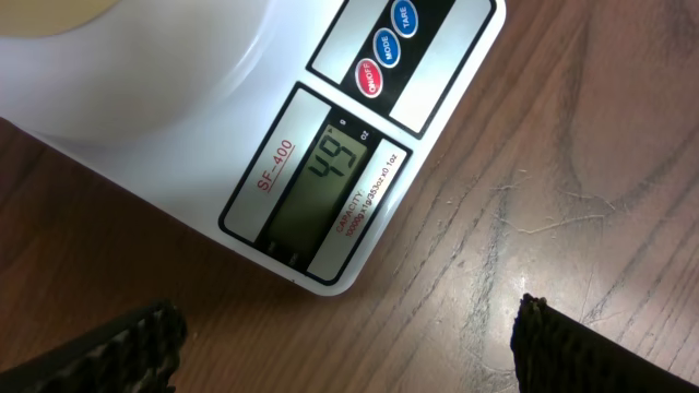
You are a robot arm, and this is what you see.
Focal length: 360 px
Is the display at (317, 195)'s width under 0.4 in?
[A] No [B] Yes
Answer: [A]
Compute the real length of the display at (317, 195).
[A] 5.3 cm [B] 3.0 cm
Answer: [A]
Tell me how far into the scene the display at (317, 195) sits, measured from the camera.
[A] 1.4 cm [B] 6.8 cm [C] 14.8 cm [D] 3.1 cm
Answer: [C]
